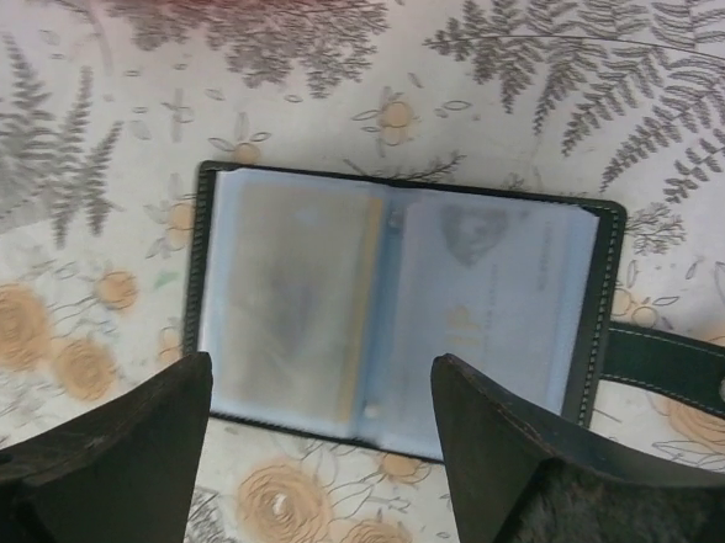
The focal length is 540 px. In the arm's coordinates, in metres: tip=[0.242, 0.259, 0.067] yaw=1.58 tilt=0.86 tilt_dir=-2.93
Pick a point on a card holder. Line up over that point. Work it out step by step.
Card holder: at (338, 280)
Spot straight below the gripper: (352, 345)
Gap right in the picture ≈ -0.005 m
Gap up in the picture ≈ 0.024 m
Picture right, in the arm's axes = (cos(yaw), sin(yaw)) = (cos(1.58), sin(1.58)) = (-0.009, 1.000)
Picture up, in the arm's axes = (-sin(yaw), cos(yaw)) = (-1.000, -0.009)
Move = gap right · picture right + gap up · picture up = -0.005 · (-0.009, 1.000) + 0.024 · (-1.000, -0.009) = (-0.024, -0.005) m
New position = tip + move = (0.242, 0.259) + (-0.024, -0.005) = (0.218, 0.254) m
Length of the move = √((-0.024)² + (-0.005)²) = 0.025 m
Already lined up (within 0.02 m)? 0.025 ≥ 0.02, so no
